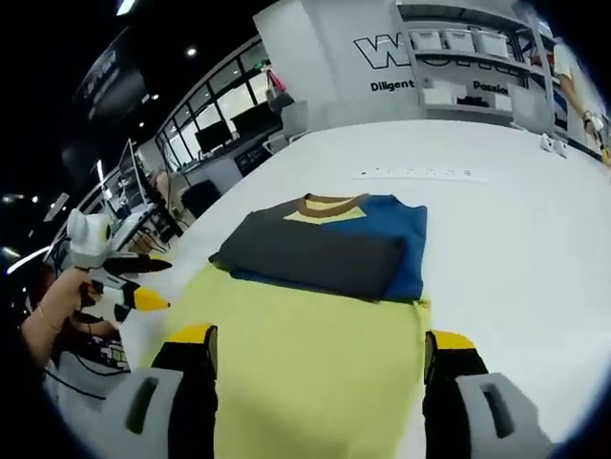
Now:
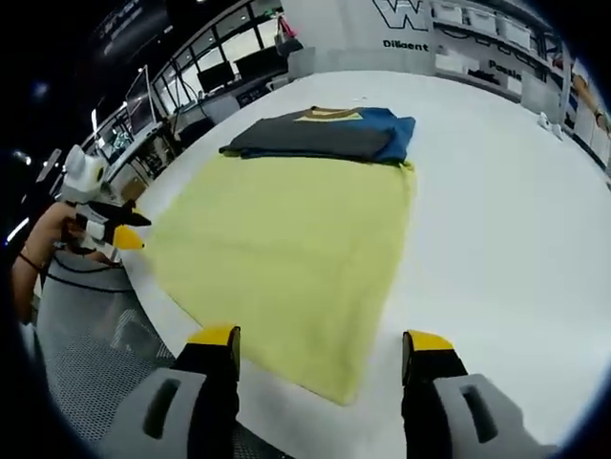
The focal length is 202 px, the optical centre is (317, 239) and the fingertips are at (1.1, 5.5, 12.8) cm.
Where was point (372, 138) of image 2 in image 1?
[379, 260]
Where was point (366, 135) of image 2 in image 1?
[370, 254]
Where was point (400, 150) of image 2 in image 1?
[414, 278]
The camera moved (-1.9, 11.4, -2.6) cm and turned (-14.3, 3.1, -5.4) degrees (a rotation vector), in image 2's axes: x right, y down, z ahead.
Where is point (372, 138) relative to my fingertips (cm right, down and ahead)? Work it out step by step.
Match in image 1: (379, 260)
Lens distortion: too large to triangulate
Depth by eye ≈ 25.6 cm
Right of the camera ≈ 7.9 cm
Down from the camera ≈ -14.5 cm
From the fingertips = (right, down, depth) - fingertips = (7.9, -14.5, 25.6) - (1.1, 5.5, 12.8) = (6.8, -20.0, 12.8) cm
Would the fingertips close on that exact spot? no
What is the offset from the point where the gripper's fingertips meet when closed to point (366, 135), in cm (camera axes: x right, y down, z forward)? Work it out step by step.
Match in image 1: (370, 254)
Lens distortion: too large to triangulate
Depth by eye ≈ 26.4 cm
Right of the camera ≈ 7.1 cm
Down from the camera ≈ -15.4 cm
From the fingertips = (right, down, depth) - fingertips = (7.1, -15.4, 26.4) - (1.1, 5.5, 12.8) = (6.0, -20.9, 13.6) cm
Would the fingertips close on that exact spot? no
